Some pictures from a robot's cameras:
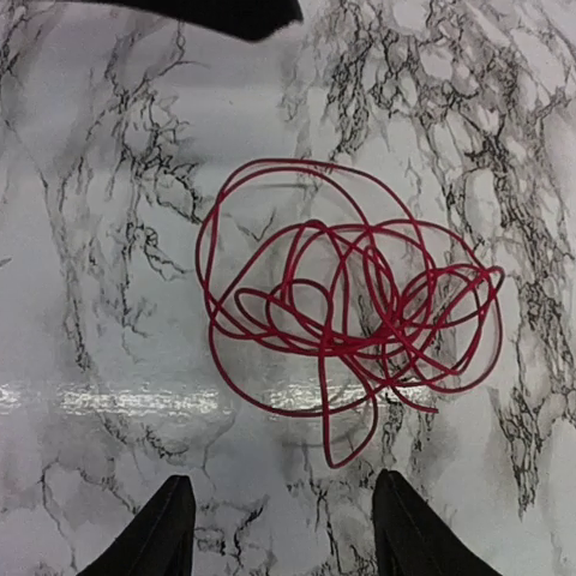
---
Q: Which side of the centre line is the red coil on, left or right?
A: Right
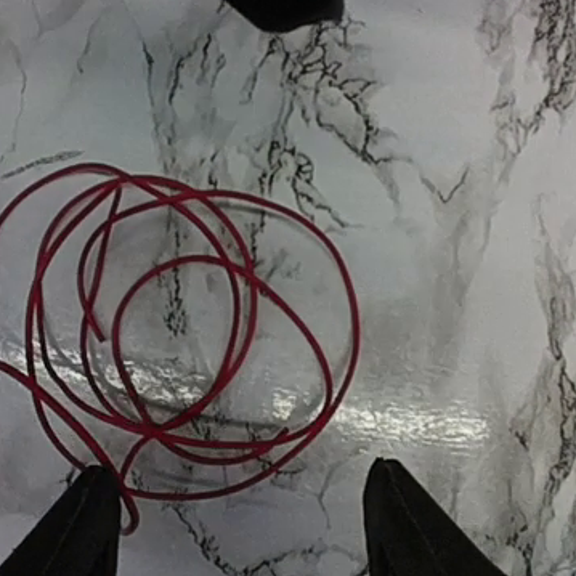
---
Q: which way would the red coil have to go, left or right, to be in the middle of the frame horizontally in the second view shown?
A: Right
